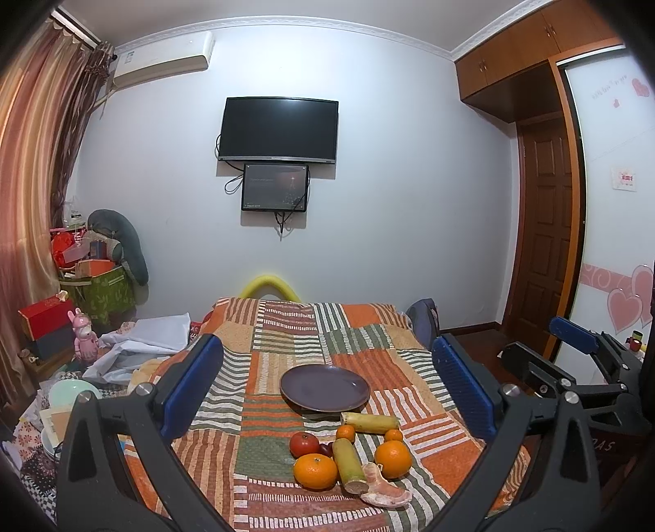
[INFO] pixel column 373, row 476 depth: 26.1 centimetres.
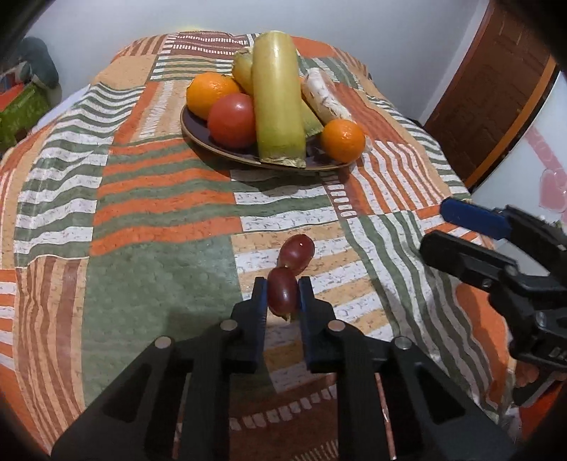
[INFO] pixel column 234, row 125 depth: 14.8 centimetres.
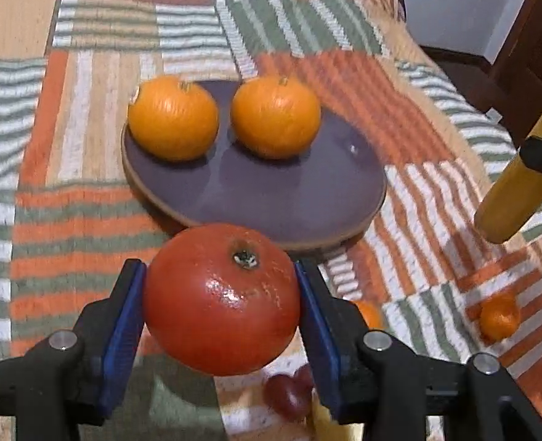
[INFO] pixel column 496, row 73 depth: 183.5 centimetres.
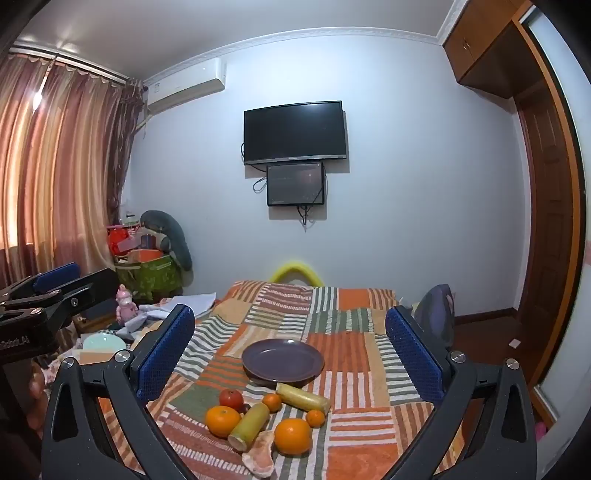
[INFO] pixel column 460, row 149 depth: 126.7 centimetres.
